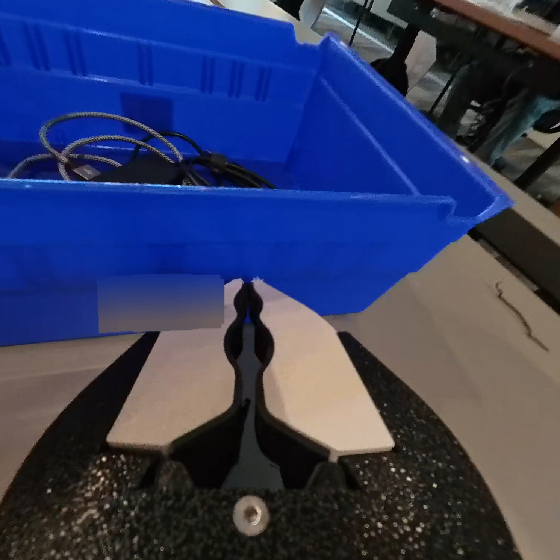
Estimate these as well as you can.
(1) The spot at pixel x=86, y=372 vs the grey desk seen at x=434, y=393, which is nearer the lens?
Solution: spot at pixel x=86, y=372
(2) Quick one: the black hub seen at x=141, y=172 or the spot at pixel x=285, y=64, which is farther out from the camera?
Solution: spot at pixel x=285, y=64
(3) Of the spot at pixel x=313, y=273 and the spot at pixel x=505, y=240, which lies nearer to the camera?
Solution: spot at pixel x=313, y=273
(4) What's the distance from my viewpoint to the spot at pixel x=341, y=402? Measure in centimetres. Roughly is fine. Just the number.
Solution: 7
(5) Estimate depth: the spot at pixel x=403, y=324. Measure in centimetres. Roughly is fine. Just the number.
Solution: 23
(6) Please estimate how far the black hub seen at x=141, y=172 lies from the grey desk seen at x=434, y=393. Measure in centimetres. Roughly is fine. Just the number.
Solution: 24
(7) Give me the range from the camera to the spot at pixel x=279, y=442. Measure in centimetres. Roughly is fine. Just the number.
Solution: 7
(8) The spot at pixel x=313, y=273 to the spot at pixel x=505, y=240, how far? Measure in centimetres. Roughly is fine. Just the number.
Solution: 29
